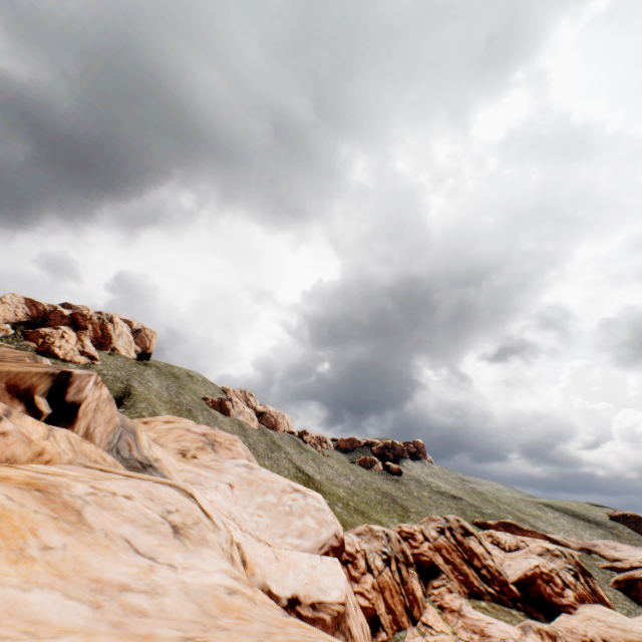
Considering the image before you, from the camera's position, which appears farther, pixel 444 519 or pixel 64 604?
pixel 444 519

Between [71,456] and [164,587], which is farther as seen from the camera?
[71,456]

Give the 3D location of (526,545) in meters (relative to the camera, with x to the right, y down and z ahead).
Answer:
(36.61, 40.01, 57.28)

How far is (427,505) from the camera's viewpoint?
239 feet

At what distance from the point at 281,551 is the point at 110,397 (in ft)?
28.7

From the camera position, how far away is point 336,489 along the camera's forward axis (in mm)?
66250

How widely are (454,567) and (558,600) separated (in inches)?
499

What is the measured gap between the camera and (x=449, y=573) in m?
41.5

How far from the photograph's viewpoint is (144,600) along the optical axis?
4.12 m

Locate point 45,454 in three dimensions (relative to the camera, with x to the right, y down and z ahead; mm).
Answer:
(-6484, 3153, 7559)

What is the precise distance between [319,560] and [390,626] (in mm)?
28306

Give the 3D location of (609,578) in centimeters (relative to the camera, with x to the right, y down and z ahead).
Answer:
(4846, 4323, 5394)

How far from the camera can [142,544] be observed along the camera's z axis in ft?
18.0

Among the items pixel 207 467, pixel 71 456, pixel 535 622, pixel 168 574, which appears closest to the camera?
pixel 168 574

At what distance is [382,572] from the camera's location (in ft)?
111

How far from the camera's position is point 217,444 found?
916 inches

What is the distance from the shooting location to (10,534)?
430 centimetres

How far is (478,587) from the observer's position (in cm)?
4094

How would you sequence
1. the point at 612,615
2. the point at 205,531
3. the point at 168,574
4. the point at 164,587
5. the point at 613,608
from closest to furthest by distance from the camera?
the point at 164,587 < the point at 168,574 < the point at 205,531 < the point at 612,615 < the point at 613,608

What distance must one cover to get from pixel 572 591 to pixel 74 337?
345 ft

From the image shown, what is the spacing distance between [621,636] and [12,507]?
5767 cm

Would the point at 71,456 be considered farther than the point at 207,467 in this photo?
No

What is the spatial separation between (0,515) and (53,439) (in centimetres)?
446
